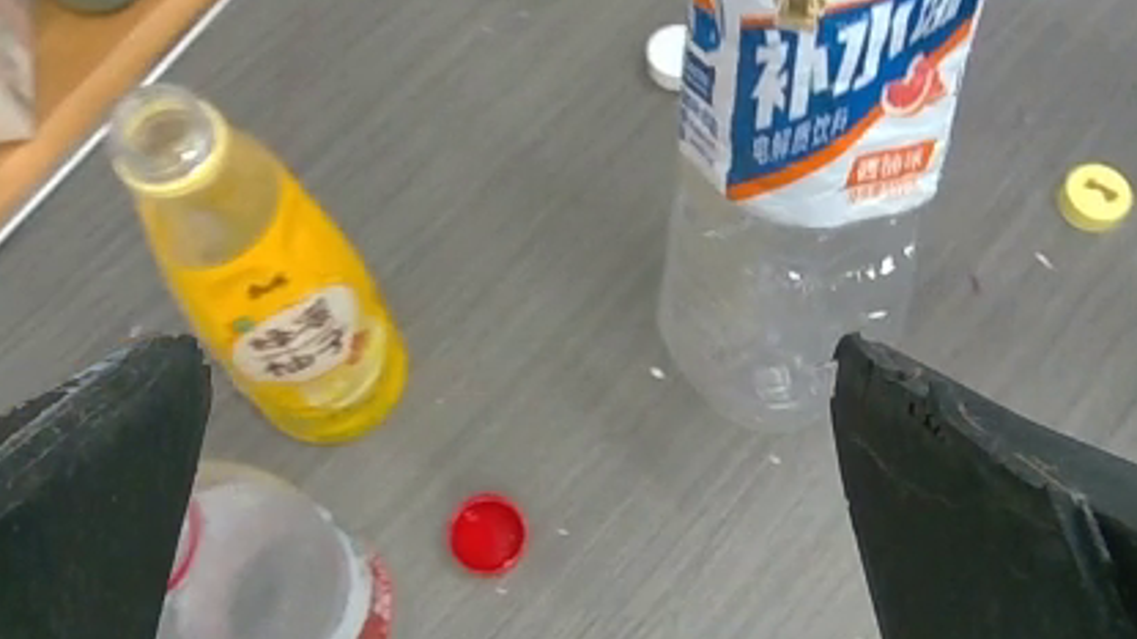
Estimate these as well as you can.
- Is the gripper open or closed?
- Open
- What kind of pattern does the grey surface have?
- Streaky, wood-grain-like lines
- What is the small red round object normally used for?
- Closing a bottle
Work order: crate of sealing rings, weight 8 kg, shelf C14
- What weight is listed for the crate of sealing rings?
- The listed weight is 8 kg.
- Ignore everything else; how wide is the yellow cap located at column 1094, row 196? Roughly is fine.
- Roughly 3 centimeters.
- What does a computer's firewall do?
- It monitors network traffic and blocks connections that aren't allowed.
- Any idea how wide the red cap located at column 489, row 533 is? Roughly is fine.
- 3 centimeters or so.
